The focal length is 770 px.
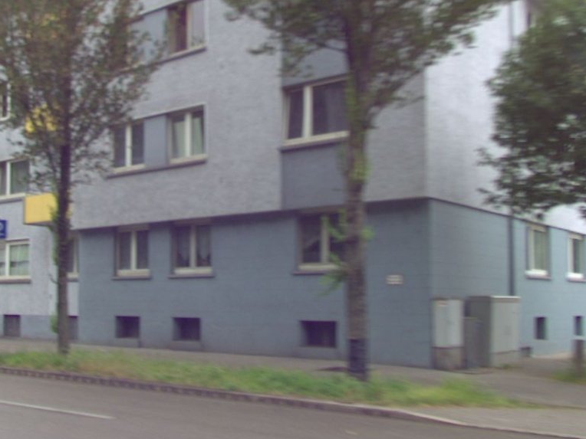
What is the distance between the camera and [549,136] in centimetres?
1489

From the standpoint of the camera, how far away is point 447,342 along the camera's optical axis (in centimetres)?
1525

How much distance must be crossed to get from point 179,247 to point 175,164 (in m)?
2.11

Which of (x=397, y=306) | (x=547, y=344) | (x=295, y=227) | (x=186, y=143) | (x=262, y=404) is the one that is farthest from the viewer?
(x=547, y=344)

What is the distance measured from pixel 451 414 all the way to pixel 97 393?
6.08 meters

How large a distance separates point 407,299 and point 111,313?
8562 mm

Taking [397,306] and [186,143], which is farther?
[186,143]

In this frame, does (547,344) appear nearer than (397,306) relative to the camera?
No

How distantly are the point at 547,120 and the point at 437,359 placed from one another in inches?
185

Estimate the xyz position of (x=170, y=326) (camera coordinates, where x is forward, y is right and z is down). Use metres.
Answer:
(19.17, -3.12, 2.65)

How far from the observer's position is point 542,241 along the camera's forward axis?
72.6 ft

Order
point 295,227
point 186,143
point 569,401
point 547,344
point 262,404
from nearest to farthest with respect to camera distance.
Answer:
point 262,404, point 569,401, point 295,227, point 186,143, point 547,344

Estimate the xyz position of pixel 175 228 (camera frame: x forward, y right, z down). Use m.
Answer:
(19.46, -3.04, 0.22)

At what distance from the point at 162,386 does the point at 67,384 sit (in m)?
2.25

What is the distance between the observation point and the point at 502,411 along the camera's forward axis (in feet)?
35.9

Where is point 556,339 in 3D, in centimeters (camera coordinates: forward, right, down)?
(2192, 699, 320)

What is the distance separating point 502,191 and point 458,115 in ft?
9.37

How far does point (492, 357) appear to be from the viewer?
54.3ft

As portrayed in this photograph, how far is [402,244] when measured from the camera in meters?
15.9

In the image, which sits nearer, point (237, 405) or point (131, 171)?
point (237, 405)

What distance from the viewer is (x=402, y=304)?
15826mm

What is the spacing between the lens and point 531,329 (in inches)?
802

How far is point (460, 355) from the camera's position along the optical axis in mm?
15645
